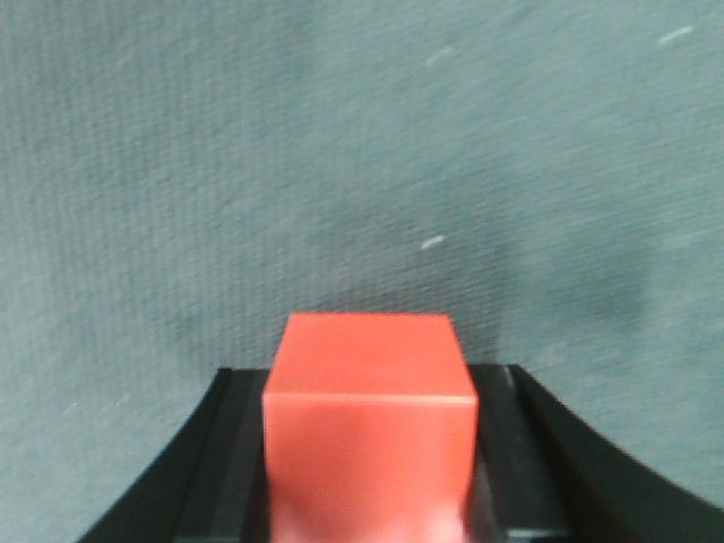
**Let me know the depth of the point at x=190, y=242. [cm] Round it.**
12 cm

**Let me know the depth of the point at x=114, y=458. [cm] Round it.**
13 cm

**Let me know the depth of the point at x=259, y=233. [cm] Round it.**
12 cm

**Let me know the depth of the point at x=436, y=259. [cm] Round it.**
12 cm

